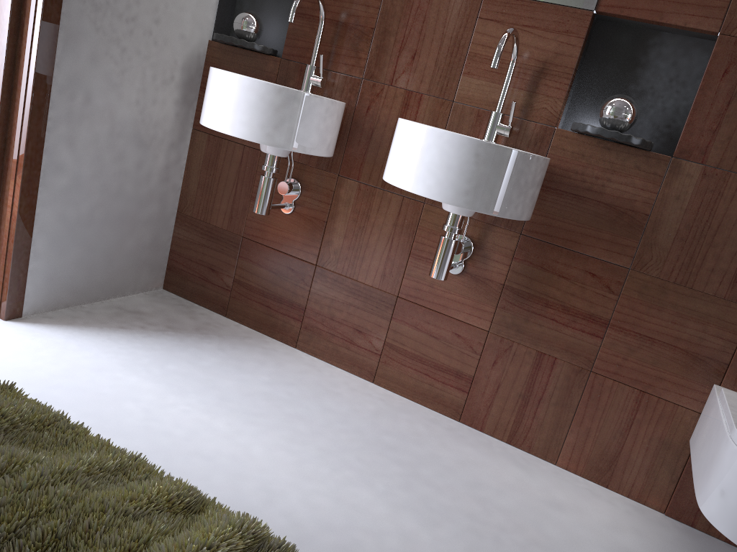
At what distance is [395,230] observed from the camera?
2055 millimetres

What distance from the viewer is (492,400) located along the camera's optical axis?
1.99 m

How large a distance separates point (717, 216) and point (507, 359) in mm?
699

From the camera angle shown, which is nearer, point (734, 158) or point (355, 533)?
point (355, 533)

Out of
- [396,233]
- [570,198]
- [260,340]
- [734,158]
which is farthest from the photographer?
[260,340]

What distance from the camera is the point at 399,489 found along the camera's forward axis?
5.23 ft

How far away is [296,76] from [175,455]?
1284 mm

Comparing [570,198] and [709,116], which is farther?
[570,198]

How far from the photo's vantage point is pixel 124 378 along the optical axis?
1.76 metres

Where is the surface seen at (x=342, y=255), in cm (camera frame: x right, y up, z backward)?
(-9, 7, -215)

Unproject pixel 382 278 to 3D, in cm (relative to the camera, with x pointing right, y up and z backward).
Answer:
(5, -1, -210)

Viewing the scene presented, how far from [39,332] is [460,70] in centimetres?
148

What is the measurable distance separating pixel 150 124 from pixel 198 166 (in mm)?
249

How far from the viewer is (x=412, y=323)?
6.80 feet

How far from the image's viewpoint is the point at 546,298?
6.16 feet

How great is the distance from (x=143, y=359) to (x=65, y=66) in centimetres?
87

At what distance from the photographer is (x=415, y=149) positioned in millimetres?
1573

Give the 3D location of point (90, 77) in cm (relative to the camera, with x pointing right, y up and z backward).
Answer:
(-82, 59, -189)

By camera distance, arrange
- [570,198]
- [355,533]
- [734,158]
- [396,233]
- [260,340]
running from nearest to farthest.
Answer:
[355,533], [734,158], [570,198], [396,233], [260,340]

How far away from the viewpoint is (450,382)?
204cm

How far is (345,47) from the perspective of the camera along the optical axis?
6.72 ft

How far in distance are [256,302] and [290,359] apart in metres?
0.27

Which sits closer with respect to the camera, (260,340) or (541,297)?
(541,297)
